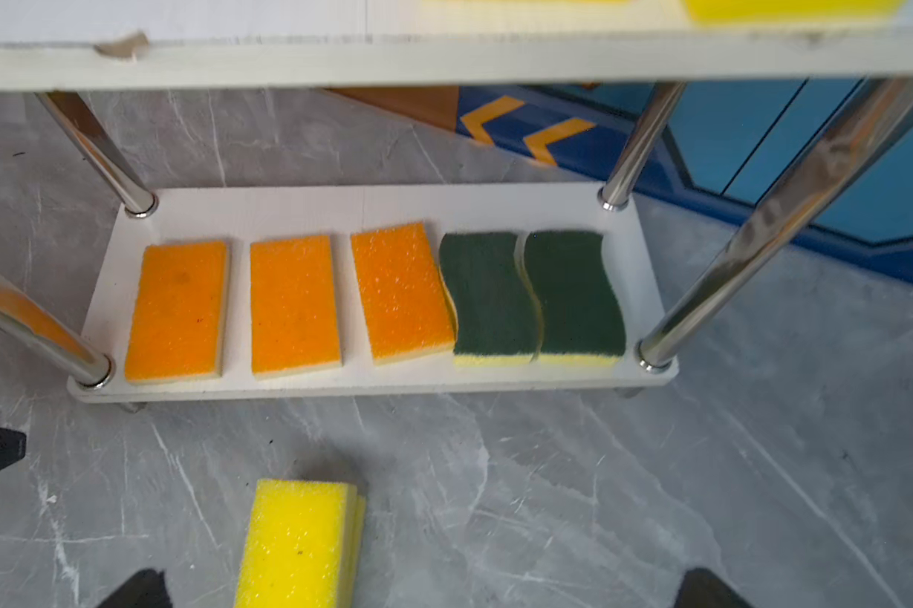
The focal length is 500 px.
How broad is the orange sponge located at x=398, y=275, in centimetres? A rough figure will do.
Approximately 7 cm.
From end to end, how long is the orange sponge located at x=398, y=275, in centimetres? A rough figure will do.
Approximately 11 cm.
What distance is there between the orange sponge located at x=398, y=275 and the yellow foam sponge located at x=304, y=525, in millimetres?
Approximately 197 mm.
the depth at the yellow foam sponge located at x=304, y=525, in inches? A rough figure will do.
Approximately 14 in.
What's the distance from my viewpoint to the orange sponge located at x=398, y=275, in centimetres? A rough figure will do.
Approximately 43 cm.
